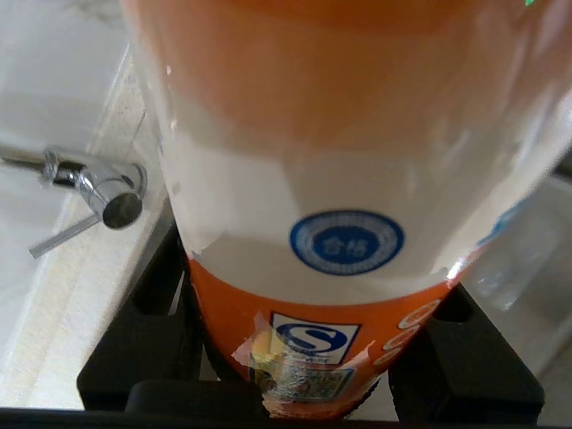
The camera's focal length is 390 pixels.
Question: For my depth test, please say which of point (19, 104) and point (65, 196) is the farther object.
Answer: The farther one is point (65, 196).

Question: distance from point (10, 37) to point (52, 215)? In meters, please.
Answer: About 0.214m, straight-line.

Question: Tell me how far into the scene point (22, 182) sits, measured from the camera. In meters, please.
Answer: Close to 0.423m.

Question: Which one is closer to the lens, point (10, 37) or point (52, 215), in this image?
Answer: I'd say point (10, 37).

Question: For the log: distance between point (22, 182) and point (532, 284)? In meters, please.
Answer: About 0.579m, straight-line.

